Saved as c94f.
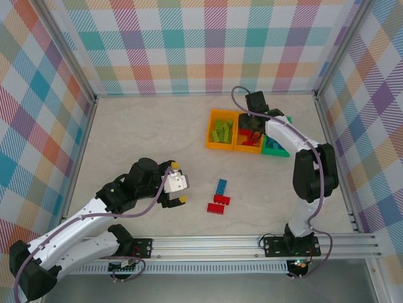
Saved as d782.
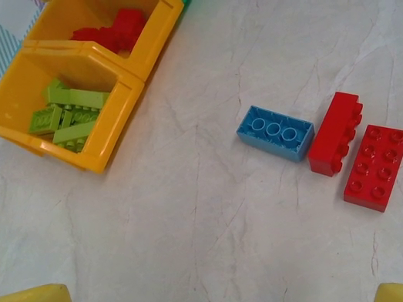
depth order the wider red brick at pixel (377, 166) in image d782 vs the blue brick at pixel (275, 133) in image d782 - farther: The blue brick.
